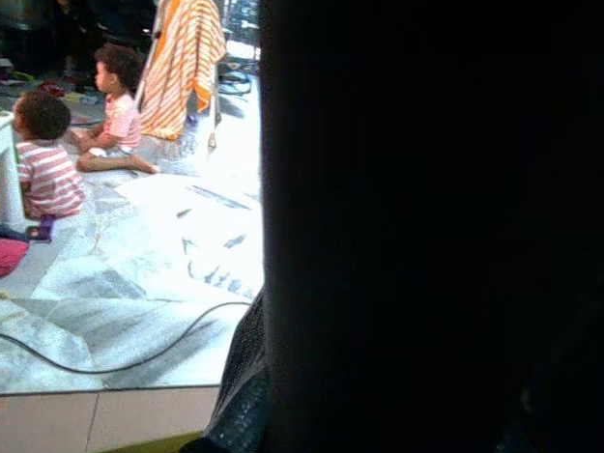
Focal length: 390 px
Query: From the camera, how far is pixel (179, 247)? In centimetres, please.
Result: 148.7 cm
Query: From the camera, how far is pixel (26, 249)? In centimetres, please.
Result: 124.9 cm
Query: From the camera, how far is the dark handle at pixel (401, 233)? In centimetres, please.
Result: 5.5 cm
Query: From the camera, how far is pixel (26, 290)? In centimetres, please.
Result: 114.9 cm
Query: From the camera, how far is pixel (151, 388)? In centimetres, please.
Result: 99.0 cm
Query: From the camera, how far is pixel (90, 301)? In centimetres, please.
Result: 116.8 cm
